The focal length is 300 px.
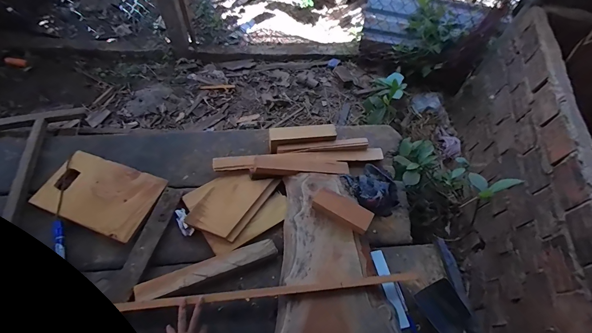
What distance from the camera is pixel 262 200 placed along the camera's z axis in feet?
2.737

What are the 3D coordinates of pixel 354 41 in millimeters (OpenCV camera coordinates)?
(479, -1029, 2464)

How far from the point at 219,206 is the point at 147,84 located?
1.485m

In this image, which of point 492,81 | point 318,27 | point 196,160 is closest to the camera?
point 196,160

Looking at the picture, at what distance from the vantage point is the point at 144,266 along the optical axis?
2.468 feet

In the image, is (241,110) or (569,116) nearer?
(569,116)

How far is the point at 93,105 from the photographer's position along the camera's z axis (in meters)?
1.809

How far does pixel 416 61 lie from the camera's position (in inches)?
76.03

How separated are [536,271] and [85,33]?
9.714ft

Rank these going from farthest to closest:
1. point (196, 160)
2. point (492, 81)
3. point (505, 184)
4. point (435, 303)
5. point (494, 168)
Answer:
point (492, 81) > point (494, 168) > point (505, 184) > point (196, 160) > point (435, 303)

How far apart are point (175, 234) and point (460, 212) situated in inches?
55.74

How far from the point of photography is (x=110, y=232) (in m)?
0.771

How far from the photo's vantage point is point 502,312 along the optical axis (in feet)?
3.894

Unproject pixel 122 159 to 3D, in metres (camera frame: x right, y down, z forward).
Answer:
(-0.525, -0.021, 0.903)

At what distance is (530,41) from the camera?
1387mm

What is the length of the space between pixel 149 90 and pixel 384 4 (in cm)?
150.8

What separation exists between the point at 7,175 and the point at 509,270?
1763mm

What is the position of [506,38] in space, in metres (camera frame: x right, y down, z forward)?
(1.147, -0.699, 1.627)

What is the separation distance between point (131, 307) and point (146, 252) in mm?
140

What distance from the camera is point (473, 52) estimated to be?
1802mm

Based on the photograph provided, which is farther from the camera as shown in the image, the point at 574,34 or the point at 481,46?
the point at 481,46

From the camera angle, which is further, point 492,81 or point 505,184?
point 492,81

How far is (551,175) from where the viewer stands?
1085 mm
